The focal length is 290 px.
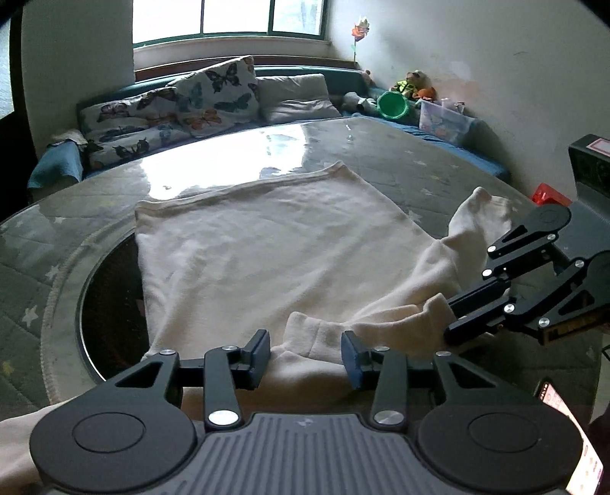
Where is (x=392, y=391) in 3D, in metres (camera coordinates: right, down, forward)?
(0.026, 0.038, 0.078)

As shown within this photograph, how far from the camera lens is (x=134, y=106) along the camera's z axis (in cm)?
121.5

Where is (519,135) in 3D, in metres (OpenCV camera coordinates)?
(1.499, -0.934, 1.422)

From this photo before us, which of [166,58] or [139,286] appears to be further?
[166,58]

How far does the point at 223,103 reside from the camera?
1516 mm

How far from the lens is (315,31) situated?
2313mm

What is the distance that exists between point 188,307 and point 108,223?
0.188 meters

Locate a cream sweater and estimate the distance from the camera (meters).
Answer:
(266,243), 0.269 meters

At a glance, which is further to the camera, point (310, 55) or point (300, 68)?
point (310, 55)

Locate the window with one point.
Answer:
(228, 15)

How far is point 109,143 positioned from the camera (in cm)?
113.6

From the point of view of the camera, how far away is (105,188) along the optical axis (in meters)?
0.343

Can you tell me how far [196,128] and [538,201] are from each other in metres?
1.974

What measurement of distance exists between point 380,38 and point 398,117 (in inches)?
37.72

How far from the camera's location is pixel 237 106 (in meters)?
1.578

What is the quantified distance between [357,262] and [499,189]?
42.2cm

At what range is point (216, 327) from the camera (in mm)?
196

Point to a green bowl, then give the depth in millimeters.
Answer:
[392, 104], 1919 millimeters

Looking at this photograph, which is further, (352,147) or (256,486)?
(352,147)

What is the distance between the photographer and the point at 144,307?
207 mm

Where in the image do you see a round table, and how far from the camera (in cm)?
(419,160), 49.5 cm
